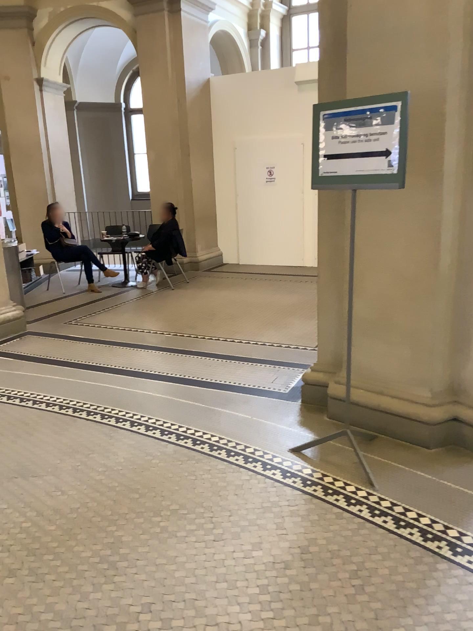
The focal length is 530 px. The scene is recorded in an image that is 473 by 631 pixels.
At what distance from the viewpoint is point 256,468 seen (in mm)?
2760

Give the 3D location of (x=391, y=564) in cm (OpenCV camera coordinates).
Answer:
(61, 98, 206)

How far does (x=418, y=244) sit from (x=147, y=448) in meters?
1.88

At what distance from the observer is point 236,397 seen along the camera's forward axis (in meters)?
3.70

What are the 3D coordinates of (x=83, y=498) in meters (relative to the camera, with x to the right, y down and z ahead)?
(-0.75, 0.90, 2.57)

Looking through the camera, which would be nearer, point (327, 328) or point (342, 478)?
point (342, 478)

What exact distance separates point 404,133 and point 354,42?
847 mm

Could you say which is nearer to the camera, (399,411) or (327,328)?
(399,411)

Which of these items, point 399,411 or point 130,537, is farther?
point 399,411

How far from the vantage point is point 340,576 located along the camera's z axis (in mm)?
2004

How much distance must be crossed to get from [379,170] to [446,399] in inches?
52.8

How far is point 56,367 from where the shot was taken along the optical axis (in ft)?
14.7

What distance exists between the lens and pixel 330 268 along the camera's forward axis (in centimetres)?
324

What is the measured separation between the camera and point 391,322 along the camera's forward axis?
2.99 metres

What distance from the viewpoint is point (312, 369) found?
3.58 m

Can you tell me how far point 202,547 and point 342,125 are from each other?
77.4 inches

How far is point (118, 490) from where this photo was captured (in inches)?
103

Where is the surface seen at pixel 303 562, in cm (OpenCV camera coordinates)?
(26, 98, 208)

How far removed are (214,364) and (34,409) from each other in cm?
143

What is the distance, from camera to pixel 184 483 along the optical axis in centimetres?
265

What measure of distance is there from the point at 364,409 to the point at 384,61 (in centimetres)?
191

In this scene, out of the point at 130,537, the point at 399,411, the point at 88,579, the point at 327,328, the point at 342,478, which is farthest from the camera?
the point at 327,328

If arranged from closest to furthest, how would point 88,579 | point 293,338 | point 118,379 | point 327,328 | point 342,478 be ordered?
point 88,579
point 342,478
point 327,328
point 118,379
point 293,338
